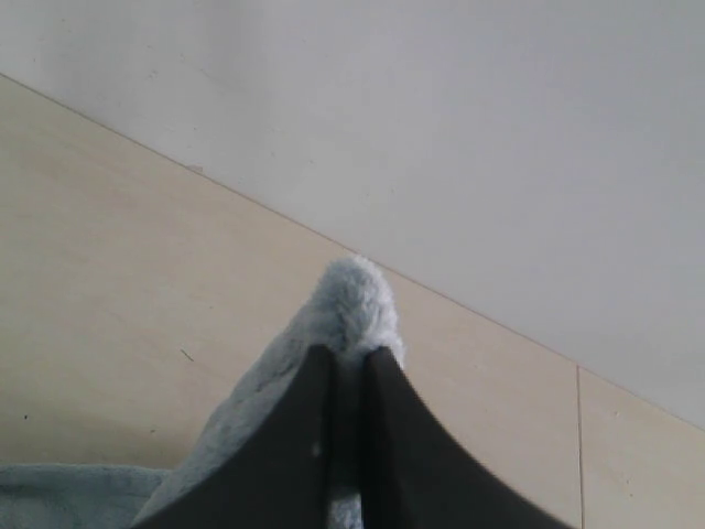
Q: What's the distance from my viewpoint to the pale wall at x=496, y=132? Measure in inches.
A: 22.0 inches.
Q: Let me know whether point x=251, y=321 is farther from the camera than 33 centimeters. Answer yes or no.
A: Yes.
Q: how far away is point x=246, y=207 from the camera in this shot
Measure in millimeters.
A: 714 millimeters.
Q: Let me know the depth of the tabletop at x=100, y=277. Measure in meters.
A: 0.577 meters.
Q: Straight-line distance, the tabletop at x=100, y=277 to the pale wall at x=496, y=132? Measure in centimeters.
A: 43.9 centimeters.
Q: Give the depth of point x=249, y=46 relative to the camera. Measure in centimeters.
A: 57.7 centimeters.
